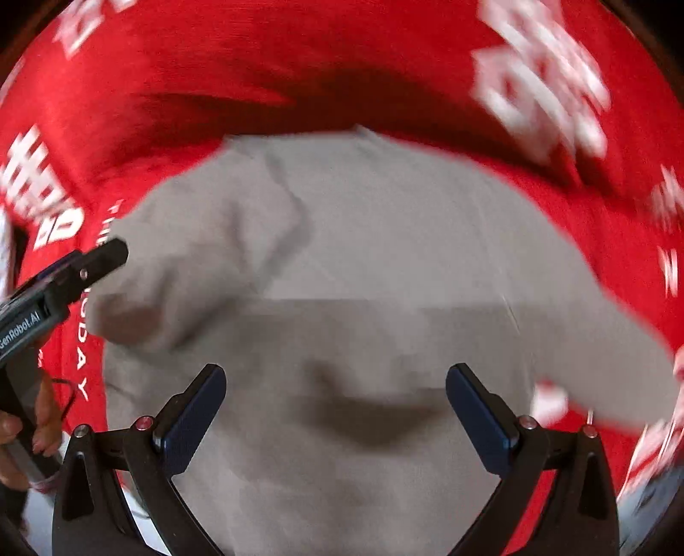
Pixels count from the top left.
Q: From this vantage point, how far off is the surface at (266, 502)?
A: Roughly 0.175 m.
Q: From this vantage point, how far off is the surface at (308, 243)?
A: Roughly 0.224 m.
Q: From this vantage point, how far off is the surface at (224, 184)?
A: Roughly 0.258 m.
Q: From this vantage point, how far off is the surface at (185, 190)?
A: Roughly 0.266 m.
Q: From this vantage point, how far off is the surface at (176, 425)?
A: Roughly 0.068 m.
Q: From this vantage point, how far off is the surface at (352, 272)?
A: Roughly 0.212 m.
